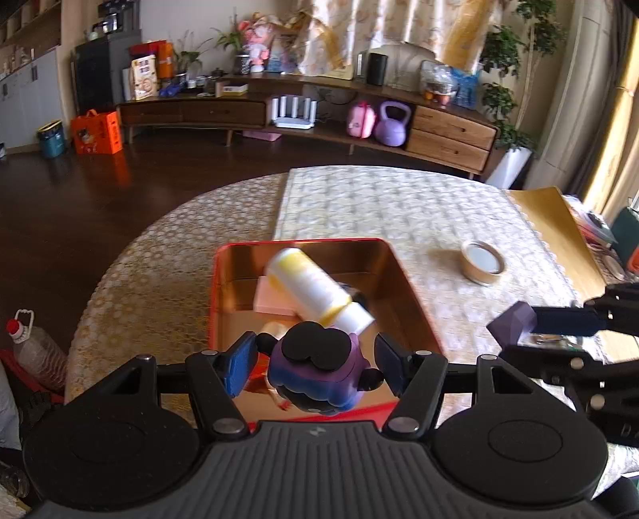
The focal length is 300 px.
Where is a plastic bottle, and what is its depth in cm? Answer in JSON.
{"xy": [318, 298], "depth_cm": 26.8}
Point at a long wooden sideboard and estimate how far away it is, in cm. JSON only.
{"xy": [455, 137], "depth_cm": 148.2}
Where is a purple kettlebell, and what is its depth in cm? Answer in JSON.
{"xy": [389, 130], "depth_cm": 155.6}
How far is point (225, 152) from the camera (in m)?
1.736
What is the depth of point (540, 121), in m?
1.367
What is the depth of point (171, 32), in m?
1.483
